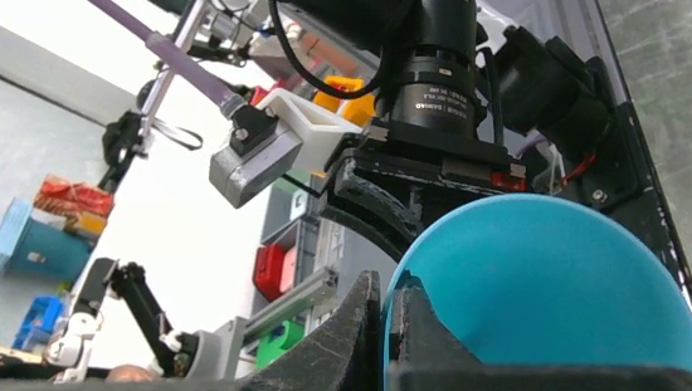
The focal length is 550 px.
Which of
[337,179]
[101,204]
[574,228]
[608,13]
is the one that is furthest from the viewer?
[101,204]

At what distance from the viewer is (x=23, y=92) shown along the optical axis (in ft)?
10.41

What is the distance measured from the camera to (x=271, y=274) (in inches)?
109.22

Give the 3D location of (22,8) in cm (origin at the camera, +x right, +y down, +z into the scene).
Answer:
(-171.1, -99.7, 316.9)

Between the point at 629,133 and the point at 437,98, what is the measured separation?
0.31m

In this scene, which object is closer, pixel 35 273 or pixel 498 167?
pixel 498 167

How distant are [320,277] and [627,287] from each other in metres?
0.74

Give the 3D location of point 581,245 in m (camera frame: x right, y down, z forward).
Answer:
(0.067, 0.014, 0.146)

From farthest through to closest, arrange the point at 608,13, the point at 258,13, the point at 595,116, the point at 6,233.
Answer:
the point at 6,233 → the point at 258,13 → the point at 608,13 → the point at 595,116

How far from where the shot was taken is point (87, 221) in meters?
2.74

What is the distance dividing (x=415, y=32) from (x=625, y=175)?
0.960 ft

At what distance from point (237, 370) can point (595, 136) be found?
0.75m

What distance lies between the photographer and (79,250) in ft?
8.93

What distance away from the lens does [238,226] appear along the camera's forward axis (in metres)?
3.17

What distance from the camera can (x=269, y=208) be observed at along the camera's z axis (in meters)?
3.31

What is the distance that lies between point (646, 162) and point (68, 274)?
8.985 ft

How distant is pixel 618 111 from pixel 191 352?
31.71 inches

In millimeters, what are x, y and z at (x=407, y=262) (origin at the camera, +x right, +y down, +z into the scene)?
(16, 17, 139)

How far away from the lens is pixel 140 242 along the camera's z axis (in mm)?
2841

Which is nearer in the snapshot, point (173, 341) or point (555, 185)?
point (555, 185)

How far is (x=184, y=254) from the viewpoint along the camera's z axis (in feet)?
9.60

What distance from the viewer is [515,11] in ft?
2.53

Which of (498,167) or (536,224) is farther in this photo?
(498,167)
